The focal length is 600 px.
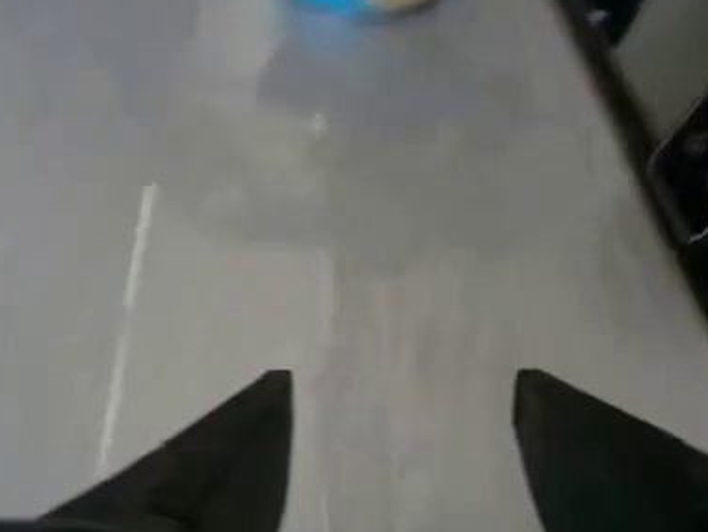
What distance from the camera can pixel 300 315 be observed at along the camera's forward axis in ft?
0.595

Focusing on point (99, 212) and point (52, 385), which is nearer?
point (52, 385)

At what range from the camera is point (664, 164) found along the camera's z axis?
0.227m

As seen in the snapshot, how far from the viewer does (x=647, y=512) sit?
6.6 cm

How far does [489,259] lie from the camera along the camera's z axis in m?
0.205

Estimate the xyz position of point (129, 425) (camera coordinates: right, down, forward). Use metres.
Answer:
(-0.058, 0.041, 0.154)

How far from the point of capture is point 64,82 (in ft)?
0.746

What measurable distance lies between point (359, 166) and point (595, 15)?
177 millimetres

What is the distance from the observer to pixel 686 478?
0.065m

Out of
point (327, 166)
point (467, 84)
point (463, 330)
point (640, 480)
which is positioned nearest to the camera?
point (640, 480)

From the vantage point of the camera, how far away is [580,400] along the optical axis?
3.55 inches

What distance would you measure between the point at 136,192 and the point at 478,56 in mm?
165

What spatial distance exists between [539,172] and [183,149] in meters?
0.135

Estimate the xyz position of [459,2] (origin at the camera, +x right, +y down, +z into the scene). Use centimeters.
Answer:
(5.2, -13.0, 30.1)

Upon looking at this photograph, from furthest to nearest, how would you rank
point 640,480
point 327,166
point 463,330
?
1. point 327,166
2. point 463,330
3. point 640,480

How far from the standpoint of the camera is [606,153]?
0.248m

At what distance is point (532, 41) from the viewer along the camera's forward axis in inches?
11.41

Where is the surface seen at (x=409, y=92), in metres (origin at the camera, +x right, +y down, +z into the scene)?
(0.023, -0.072, 0.254)

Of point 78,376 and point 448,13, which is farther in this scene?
point 448,13

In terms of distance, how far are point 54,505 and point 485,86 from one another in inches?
8.78

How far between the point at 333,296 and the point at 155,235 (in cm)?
6.0

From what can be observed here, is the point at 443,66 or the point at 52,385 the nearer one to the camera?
the point at 52,385

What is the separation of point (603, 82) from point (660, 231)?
87mm
